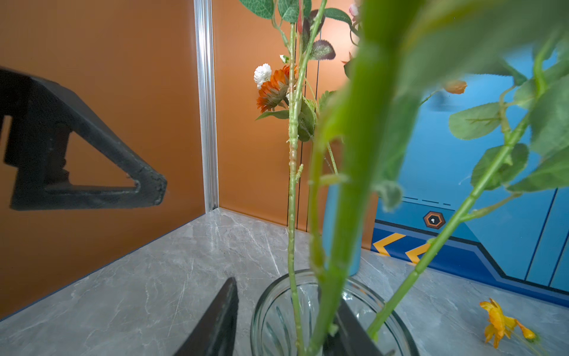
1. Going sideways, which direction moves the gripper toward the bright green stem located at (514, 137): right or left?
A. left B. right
B
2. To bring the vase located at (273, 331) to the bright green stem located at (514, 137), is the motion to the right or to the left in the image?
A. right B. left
A
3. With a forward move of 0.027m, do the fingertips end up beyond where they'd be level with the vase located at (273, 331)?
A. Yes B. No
A
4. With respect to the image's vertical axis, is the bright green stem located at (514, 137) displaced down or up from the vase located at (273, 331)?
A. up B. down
A
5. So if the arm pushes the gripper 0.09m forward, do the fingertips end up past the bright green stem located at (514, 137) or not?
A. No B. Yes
B
